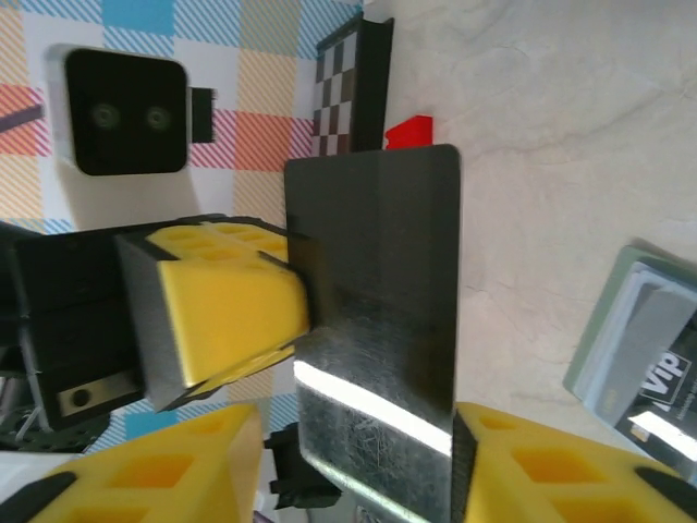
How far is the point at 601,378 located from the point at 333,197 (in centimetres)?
23.8

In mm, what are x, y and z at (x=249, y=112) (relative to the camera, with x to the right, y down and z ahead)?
(-142, -229, 651)

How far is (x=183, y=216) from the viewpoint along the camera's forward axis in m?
0.174

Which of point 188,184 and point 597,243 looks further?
point 597,243

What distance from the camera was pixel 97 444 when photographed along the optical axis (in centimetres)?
66.3

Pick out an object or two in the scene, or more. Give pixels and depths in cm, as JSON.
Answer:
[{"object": "dark credit card", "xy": [653, 375], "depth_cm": 22.4}]

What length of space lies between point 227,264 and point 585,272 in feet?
0.809

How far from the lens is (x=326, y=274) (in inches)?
4.01

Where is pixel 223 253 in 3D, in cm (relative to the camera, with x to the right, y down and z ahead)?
(-3.4, -0.3, 12.3)

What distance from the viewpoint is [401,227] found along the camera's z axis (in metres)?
0.081

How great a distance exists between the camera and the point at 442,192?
0.238ft

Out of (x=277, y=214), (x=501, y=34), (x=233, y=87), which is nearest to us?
(x=501, y=34)

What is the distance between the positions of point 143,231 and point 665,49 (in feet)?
0.900

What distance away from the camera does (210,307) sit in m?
0.107

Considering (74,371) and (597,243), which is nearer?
(74,371)

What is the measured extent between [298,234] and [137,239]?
5.8 centimetres

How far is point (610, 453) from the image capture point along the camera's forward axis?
66 mm

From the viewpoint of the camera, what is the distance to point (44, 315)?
0.134 meters
